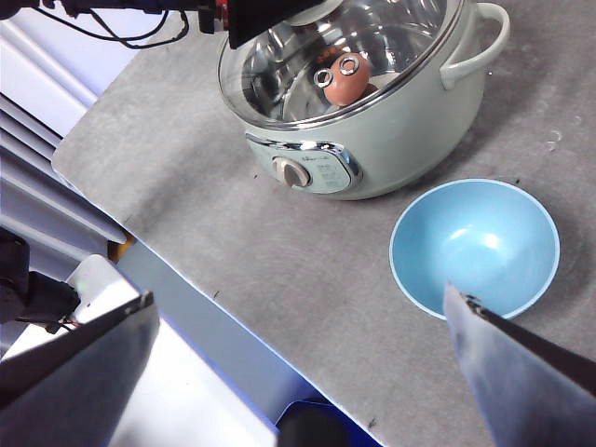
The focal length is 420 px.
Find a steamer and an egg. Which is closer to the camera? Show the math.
Steamer: pixel (372, 140), depth ~ 34.8 cm
Egg: pixel (346, 81), depth ~ 42.2 cm
Compare the depths: 34.8 < 42.2
Answer: steamer
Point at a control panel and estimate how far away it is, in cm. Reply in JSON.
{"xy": [303, 168], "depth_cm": 38.0}
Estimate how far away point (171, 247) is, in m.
0.536
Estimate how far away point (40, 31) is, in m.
1.191
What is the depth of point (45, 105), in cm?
130.6
